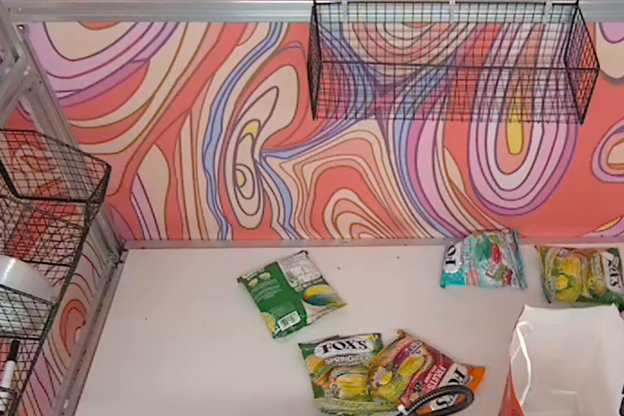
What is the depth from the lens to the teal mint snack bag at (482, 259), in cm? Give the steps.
Physical span ≈ 15.3 cm
Opposite edges: (441, 259), (524, 259)
Apparent span = 524 - 441 = 83 px
Focal length ≈ 660 px
Depth = focal length * physical span / apparent span = 660 * 15.3 / 83 = 121.7 cm
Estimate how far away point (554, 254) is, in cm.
118.1
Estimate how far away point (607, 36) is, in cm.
99.6
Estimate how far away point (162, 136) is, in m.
1.102
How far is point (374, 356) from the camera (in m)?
1.039
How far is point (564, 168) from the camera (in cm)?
117.3
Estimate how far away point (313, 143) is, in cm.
112.1
